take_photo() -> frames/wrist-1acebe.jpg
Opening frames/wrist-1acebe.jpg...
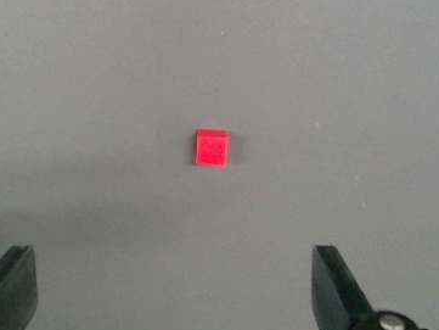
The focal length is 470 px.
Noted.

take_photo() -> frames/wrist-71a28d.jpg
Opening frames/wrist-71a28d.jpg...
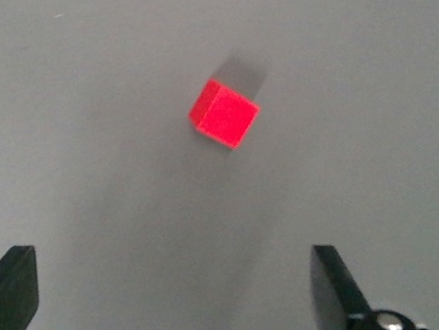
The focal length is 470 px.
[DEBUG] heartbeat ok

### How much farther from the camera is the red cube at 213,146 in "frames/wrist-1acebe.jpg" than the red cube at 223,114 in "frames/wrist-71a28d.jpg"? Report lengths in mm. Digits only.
231

